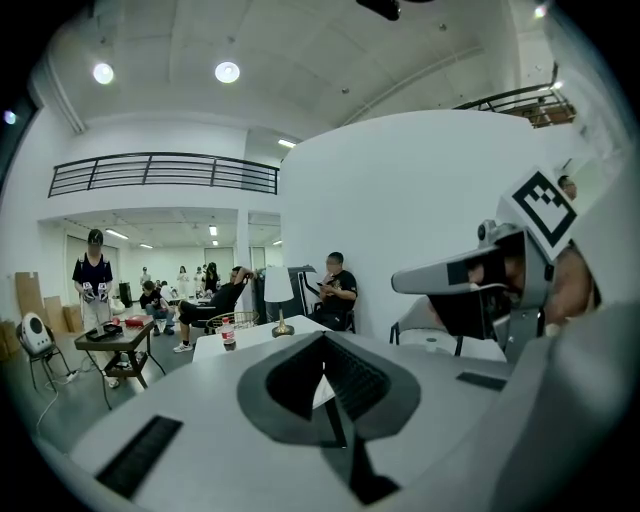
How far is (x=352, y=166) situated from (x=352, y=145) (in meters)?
0.31

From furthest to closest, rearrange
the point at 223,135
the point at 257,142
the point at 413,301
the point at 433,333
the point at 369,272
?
the point at 257,142
the point at 223,135
the point at 369,272
the point at 413,301
the point at 433,333

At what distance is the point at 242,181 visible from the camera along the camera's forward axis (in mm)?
3079

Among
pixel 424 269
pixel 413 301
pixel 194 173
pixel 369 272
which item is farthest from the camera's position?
pixel 194 173

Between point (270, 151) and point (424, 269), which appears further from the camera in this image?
point (270, 151)

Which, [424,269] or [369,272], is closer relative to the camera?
[424,269]

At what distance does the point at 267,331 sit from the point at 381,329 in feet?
3.93

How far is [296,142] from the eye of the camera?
423.1 centimetres

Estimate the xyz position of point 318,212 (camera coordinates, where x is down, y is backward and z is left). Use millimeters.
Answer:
(-675, -2255, 43)

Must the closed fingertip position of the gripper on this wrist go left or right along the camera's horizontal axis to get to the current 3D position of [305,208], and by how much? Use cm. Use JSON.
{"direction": "left", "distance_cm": 28.2}

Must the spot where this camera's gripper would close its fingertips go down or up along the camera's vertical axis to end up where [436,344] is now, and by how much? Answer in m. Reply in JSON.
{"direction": "down", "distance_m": 0.525}

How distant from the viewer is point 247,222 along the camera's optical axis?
117.33 inches

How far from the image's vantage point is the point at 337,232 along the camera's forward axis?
1.95 metres

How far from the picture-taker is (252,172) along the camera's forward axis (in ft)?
10.85

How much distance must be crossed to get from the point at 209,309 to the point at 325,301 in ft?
4.77

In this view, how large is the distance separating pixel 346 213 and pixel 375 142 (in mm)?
903

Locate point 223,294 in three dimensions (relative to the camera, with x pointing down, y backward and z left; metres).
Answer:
(0.510, -1.786, 1.307)

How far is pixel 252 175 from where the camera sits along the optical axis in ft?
10.83

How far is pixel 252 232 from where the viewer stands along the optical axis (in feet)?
18.12

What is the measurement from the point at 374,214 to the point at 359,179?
0.49 m

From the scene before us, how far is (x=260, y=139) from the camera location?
4350 millimetres

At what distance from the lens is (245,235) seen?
9.665 ft

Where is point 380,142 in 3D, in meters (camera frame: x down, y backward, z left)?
(-1.250, -1.360, -0.647)

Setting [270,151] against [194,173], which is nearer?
[194,173]

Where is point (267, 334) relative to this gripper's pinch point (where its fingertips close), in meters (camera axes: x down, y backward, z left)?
(0.392, -0.669, 0.314)

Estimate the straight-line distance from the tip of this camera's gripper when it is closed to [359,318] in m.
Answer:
1.78

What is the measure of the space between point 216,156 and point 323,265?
3.43m
